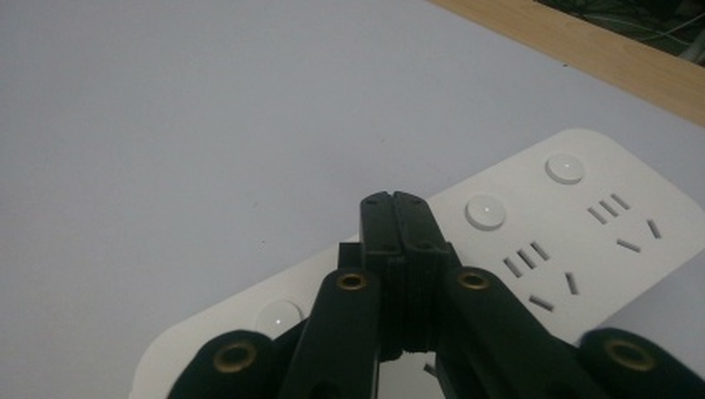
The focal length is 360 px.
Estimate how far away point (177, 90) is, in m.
0.24
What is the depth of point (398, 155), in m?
0.20
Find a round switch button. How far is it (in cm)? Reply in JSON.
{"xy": [486, 213], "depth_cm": 13.7}
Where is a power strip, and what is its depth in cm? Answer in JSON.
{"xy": [569, 220], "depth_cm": 13.6}
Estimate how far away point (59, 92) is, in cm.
23.8
